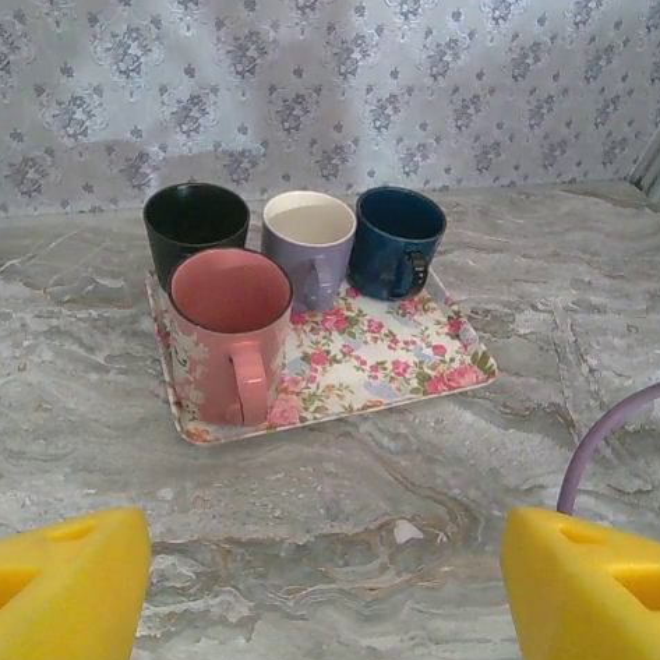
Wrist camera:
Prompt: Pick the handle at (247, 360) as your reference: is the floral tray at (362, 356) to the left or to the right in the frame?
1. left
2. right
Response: 2. right

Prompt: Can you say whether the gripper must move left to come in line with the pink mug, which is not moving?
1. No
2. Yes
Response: 2. Yes

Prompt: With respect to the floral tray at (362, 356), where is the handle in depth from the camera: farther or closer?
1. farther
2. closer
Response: 2. closer

